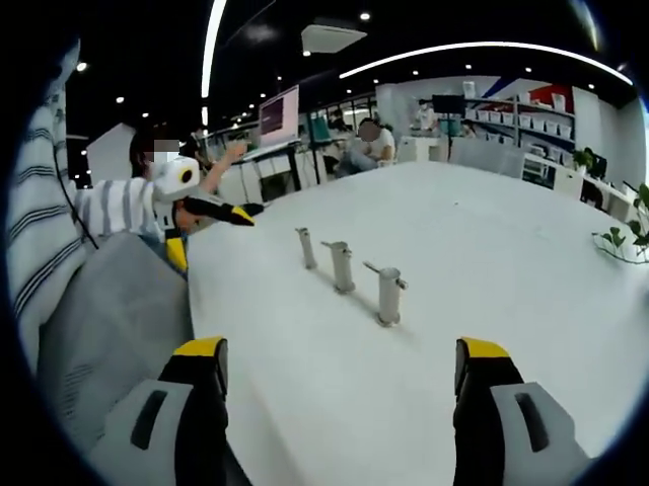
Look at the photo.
* **how much farther the surface at <391, 85> is than the surface at <249, 255> (meters):** 4.00
* **how much farther the surface at <317, 78> is than the surface at <201, 208> (meters):** 1.29
* **how much farther the surface at <296, 201> is than the surface at <509, 303> (meters):** 0.44
* **sensor-to-surface at <222, 114> distance (meters):** 3.87
